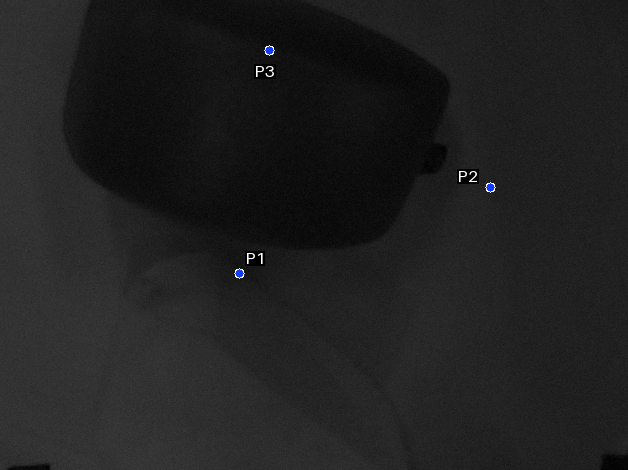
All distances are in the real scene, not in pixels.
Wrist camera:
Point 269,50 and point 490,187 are 0.067 meters apart.
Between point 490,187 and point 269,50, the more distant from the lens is point 490,187.
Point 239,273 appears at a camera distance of 0.175 meters.
